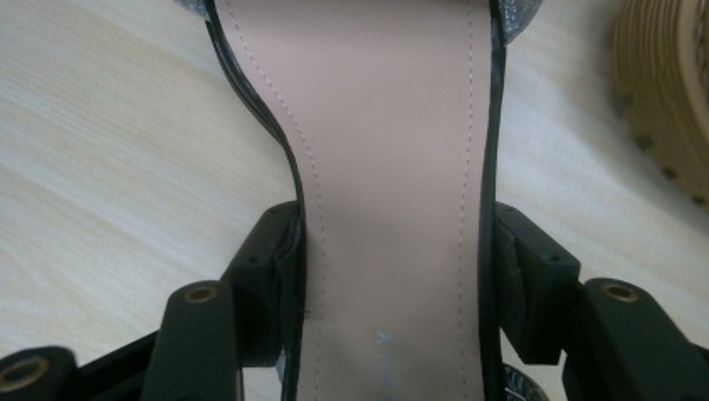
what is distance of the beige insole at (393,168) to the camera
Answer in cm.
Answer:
8.5 centimeters
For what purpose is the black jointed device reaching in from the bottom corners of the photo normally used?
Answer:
Gripping and holding objects
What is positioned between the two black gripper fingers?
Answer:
A pinkish-beige, dark-edged item with stitching
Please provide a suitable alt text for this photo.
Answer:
A black two-fingered gripper closes around a stitched, pinkish-beige item above a pale wood-grain surface.
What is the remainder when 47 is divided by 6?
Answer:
Five
